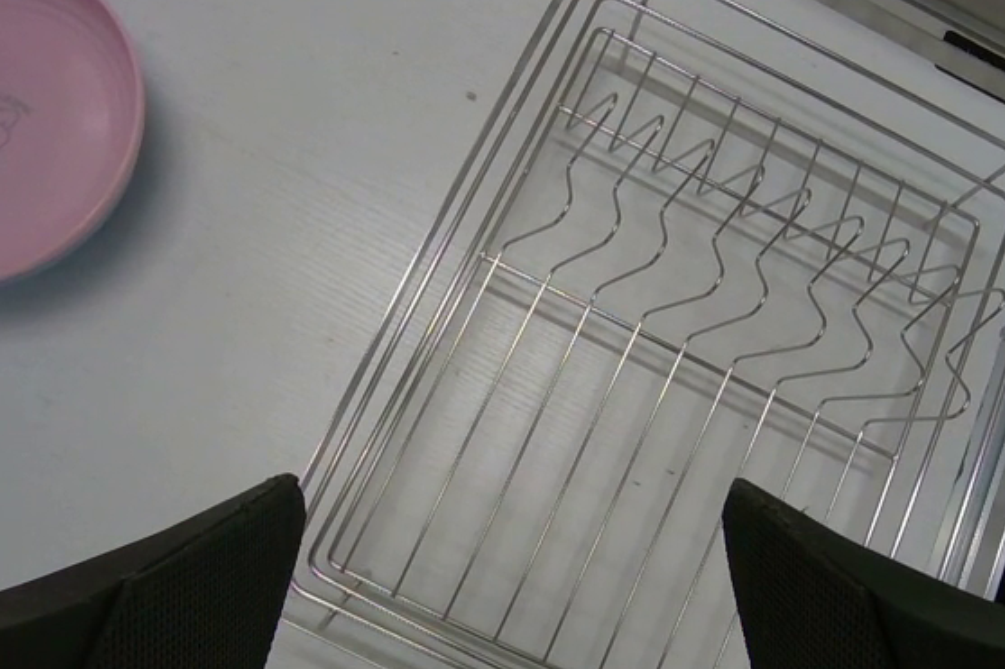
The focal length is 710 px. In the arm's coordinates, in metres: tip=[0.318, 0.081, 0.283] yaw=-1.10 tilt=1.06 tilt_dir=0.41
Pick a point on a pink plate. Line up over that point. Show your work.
Pink plate: at (55, 91)
Going straight down, the gripper lands at: (479, 522)
Offset right in the picture ~ -0.258 m
Offset up in the picture ~ 0.253 m
Picture right, in the arm's axes = (cos(yaw), sin(yaw)) = (cos(-1.10), sin(-1.10)) = (0.454, -0.891)
Picture up, in the arm's axes = (-sin(yaw), cos(yaw)) = (0.891, 0.454)
Move = offset right * picture right + offset up * picture up = -0.258 * (0.454, -0.891) + 0.253 * (0.891, 0.454) = (0.108, 0.345) m
Target = tip + move = (0.318, 0.081) + (0.108, 0.345) = (0.426, 0.426) m
Length of the move = sqrt(0.108**2 + 0.345**2) = 0.362 m
Lined up to begin with (within 0.02 m)? 0.362 >= 0.02, so no
